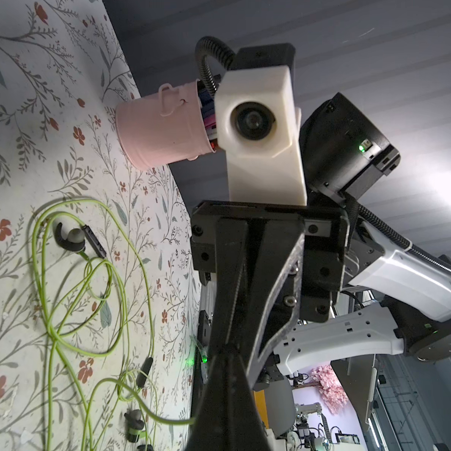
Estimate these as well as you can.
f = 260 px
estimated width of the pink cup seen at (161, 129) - 115 mm
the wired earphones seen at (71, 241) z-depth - 211 mm
